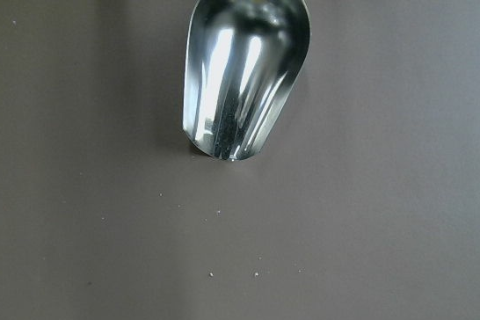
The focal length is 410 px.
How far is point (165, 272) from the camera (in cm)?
35.8
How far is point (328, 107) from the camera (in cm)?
36.4
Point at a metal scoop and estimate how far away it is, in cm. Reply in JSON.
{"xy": [247, 44], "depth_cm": 33.8}
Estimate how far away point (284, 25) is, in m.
0.334
